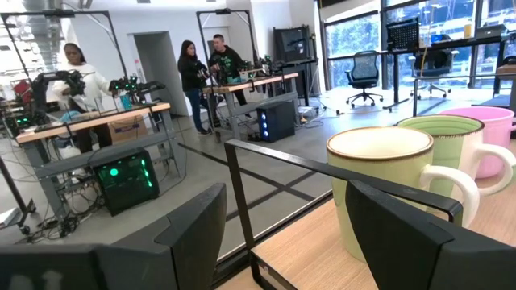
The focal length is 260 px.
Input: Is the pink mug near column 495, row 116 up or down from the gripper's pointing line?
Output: down
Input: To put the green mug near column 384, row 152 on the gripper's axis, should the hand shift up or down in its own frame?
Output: down
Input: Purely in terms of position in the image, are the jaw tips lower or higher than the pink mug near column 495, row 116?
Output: lower
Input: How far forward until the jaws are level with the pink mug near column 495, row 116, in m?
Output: 0.269
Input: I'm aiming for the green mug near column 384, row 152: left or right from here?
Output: right
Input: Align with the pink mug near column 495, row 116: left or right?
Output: right
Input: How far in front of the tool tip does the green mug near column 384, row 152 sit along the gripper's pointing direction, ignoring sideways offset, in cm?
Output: 11.9
